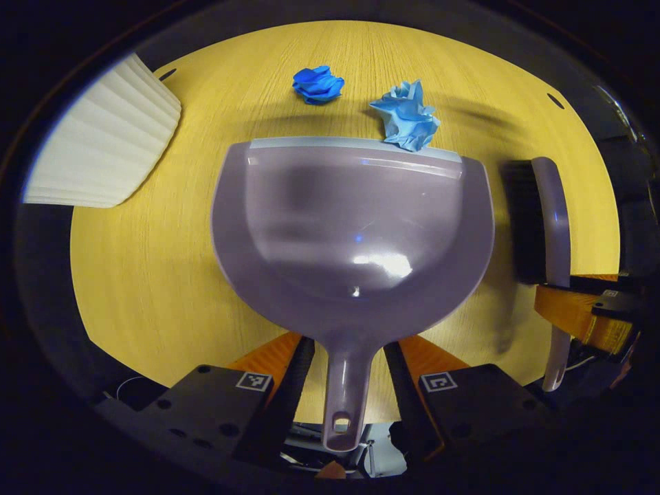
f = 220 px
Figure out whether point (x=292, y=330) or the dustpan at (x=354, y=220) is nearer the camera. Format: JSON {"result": "point (x=292, y=330)"}
